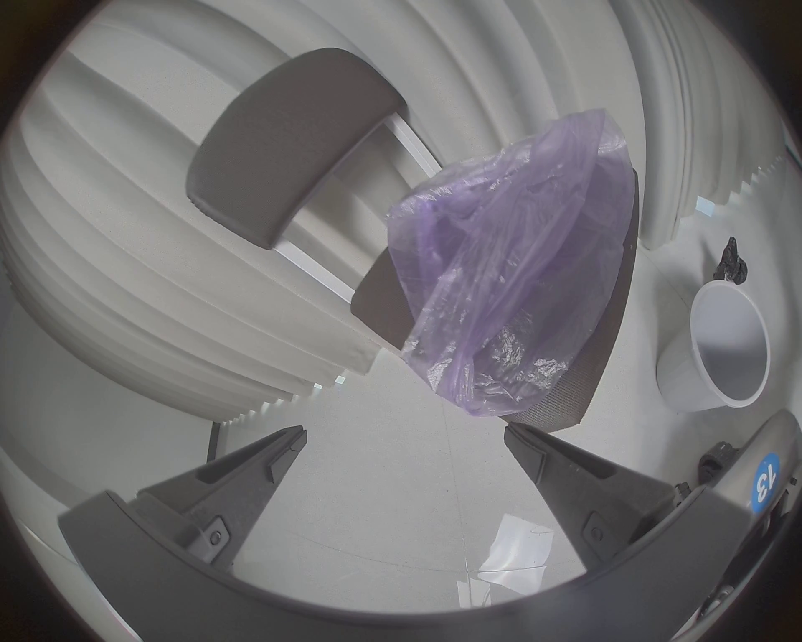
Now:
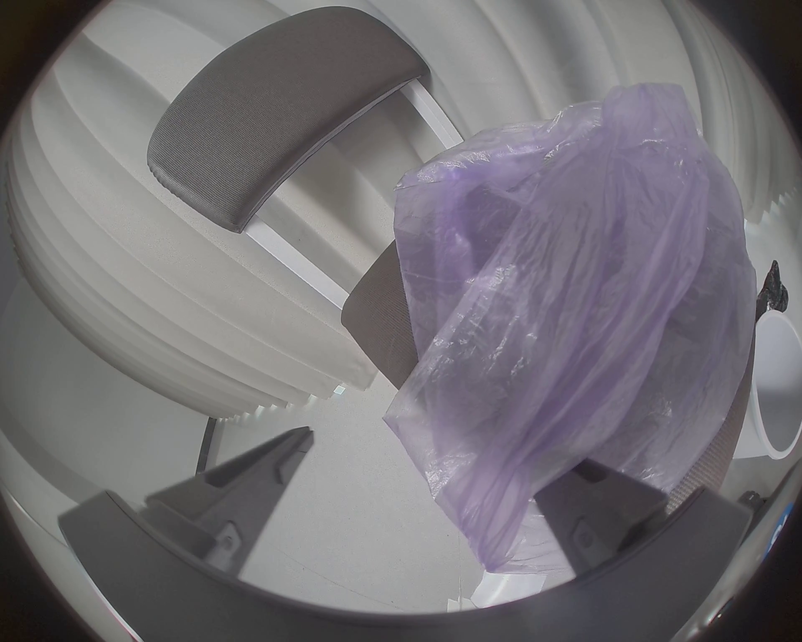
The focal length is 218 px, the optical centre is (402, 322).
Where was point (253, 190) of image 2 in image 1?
[282, 217]
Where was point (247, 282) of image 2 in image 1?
[261, 286]
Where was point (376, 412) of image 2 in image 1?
[379, 393]
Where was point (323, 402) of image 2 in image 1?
[327, 390]
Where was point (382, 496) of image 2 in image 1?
[388, 465]
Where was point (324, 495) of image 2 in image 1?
[336, 473]
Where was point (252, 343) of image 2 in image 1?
[263, 340]
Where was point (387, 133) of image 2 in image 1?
[375, 160]
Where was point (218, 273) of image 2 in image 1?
[234, 280]
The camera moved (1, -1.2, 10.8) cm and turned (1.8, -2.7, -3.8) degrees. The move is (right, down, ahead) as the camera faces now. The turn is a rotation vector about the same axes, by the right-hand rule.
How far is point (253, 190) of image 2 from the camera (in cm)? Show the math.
In image 1: (282, 217)
Lens distortion: too large to triangulate
Depth ~ 19.5 cm
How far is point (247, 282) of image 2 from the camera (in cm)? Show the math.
In image 1: (261, 286)
Lens distortion: too large to triangulate
Depth ~ 44.7 cm
